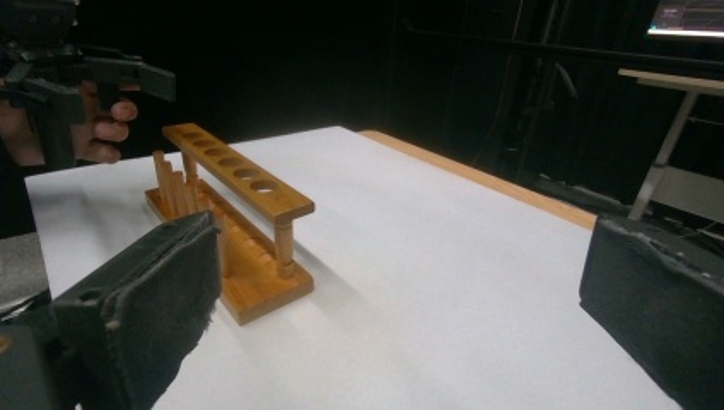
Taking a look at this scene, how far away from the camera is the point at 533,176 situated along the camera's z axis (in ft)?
6.637

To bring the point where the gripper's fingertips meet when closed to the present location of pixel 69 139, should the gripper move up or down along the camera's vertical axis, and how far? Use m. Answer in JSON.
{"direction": "up", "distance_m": 0.063}

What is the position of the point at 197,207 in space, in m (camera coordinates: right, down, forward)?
(-0.137, 0.003, 0.310)

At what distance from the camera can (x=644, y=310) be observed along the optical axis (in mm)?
70

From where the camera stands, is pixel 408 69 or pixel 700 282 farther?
pixel 408 69

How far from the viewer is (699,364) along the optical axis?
6.1 cm

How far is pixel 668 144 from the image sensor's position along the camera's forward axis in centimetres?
137.6

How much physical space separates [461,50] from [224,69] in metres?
0.927

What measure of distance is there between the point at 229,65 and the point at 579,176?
1910 mm

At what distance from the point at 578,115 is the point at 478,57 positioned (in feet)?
2.871

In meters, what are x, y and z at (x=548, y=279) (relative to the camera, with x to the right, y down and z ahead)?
(0.182, 0.073, 0.357)

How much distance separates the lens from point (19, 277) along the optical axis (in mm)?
1237

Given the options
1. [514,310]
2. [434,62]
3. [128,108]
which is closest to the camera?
[514,310]

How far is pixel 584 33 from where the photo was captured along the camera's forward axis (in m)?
1.671

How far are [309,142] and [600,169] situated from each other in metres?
1.948

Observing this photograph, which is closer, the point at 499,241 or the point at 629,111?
the point at 499,241

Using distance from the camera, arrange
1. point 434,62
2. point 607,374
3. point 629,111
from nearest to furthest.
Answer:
point 607,374
point 434,62
point 629,111

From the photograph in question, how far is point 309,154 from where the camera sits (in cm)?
61.1

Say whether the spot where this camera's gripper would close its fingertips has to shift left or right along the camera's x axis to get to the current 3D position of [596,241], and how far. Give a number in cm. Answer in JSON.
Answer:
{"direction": "right", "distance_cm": 4.3}

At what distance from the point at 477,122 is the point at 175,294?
5.391 feet

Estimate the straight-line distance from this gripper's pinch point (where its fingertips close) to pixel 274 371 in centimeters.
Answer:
18.1

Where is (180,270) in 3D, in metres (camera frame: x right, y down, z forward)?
(-0.034, 0.013, 0.070)

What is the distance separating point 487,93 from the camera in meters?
1.509

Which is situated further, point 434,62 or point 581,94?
point 581,94

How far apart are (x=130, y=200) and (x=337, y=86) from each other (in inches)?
50.65

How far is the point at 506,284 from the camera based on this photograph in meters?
0.346

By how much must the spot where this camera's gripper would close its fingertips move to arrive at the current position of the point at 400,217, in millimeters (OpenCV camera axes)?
(38, 9, 331)
